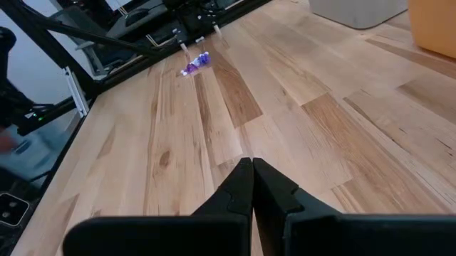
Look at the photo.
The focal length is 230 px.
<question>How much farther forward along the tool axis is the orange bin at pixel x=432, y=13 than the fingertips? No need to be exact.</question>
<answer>approx. 0.15 m</answer>
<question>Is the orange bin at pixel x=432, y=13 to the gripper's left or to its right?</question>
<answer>right</answer>
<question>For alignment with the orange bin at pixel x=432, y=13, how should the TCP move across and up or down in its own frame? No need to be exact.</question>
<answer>right by 0.18 m / up by 0.08 m</answer>
